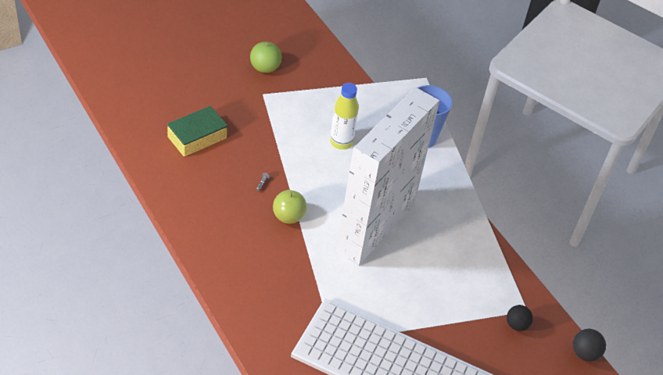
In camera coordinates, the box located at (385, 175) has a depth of 1.76 meters.
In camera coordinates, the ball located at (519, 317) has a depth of 1.81 meters.
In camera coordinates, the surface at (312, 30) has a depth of 2.32 meters.
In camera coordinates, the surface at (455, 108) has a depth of 3.37 meters.
